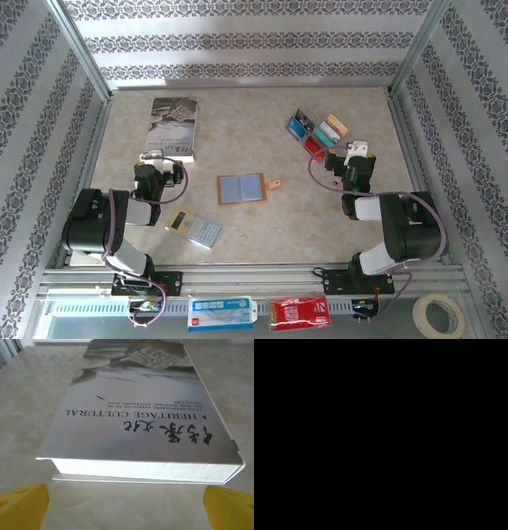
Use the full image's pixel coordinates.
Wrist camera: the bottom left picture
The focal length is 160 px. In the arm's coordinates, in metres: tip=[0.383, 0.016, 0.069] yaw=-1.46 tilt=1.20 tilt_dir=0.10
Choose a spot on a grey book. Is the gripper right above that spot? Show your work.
Grey book: at (139, 410)
Where the gripper would land: (123, 519)
Gap right in the image ~ 0.014 m
Gap up in the image ~ 0.093 m
Image right, in the arm's axes = (cos(yaw), sin(yaw)) = (cos(-1.46), sin(-1.46)) = (0.111, -0.994)
Image up, in the arm's axes = (-sin(yaw), cos(yaw)) = (0.994, 0.111)
Move = gap right * image right + gap up * image up = 0.014 * (0.111, -0.994) + 0.093 * (0.994, 0.111) = (0.094, -0.004) m
New position = tip + move = (0.383, 0.016) + (0.094, -0.004) = (0.477, 0.012) m
Length of the move = sqrt(0.094**2 + (-0.004)**2) = 0.094 m
Lined up (within 0.02 m)? 0.094 >= 0.02, so no
